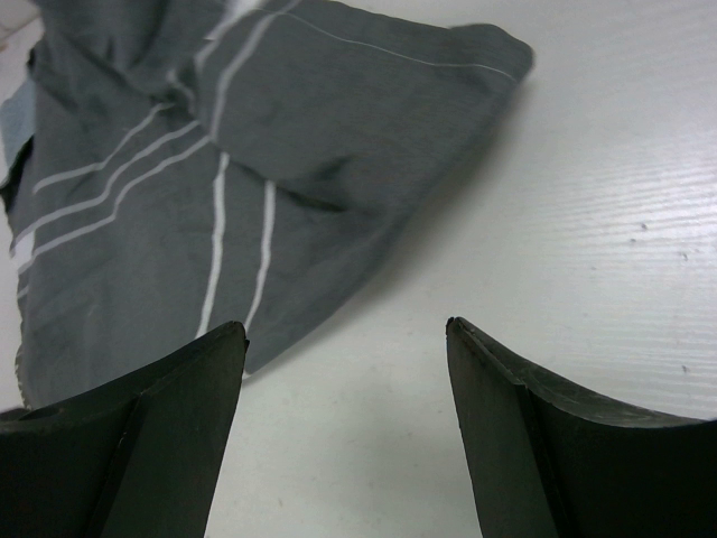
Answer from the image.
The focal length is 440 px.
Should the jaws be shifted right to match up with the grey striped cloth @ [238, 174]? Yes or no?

no

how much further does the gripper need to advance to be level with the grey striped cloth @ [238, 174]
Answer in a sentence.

Projected onto the approach axis, the distance from the fingertips to the grey striped cloth @ [238, 174] comes to 157 mm.

